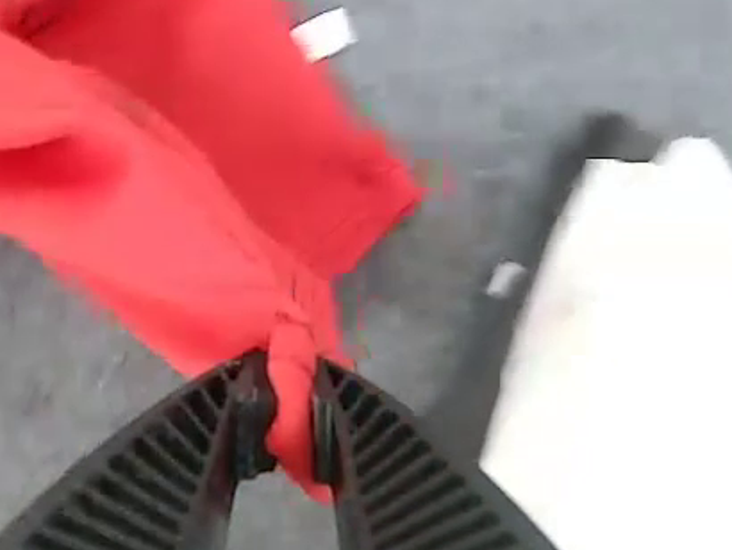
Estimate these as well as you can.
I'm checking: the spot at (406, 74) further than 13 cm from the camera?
Yes
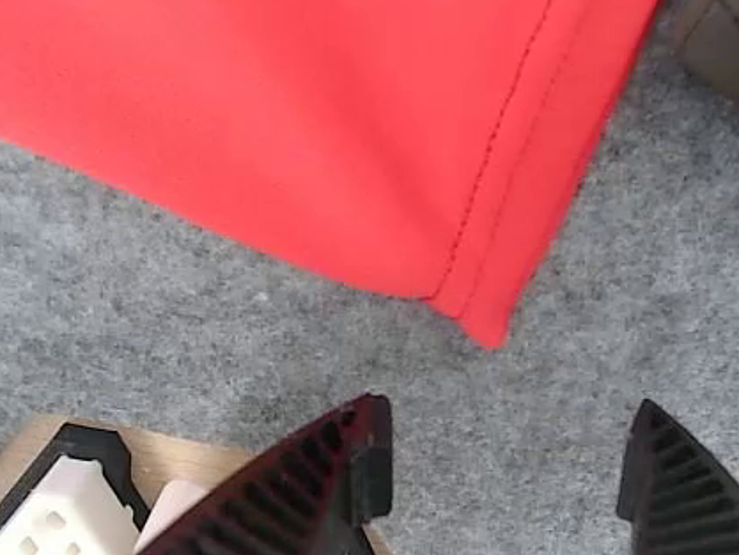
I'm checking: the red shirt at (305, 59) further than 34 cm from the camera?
No
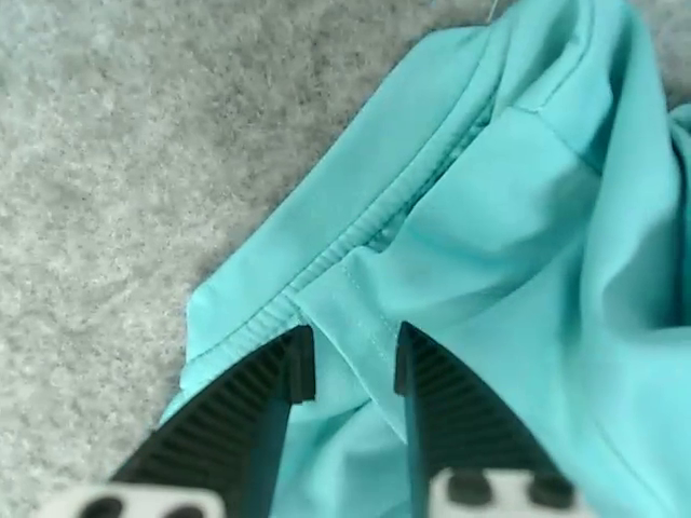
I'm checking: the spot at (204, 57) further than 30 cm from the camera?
No
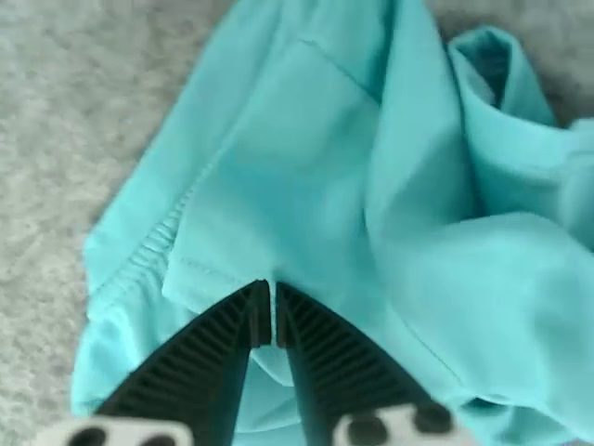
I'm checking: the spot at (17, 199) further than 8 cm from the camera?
Yes
